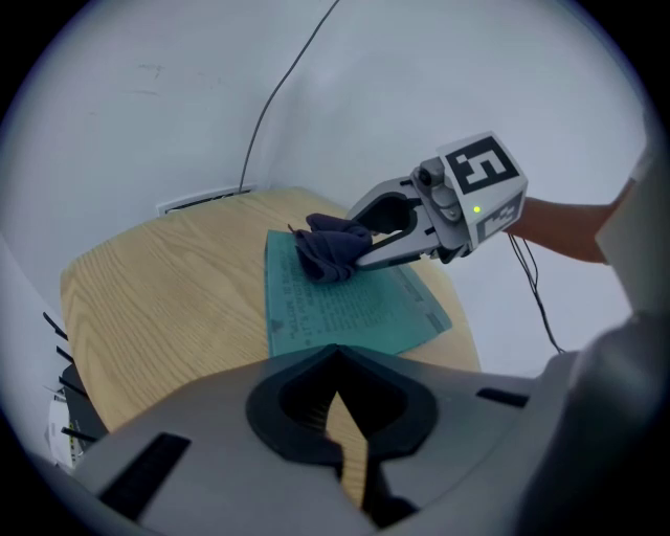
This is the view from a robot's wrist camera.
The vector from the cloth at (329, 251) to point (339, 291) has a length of 4.2 cm.
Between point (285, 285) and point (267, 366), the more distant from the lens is point (285, 285).
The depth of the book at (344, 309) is 14.5 cm.
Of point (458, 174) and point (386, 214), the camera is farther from point (386, 214).
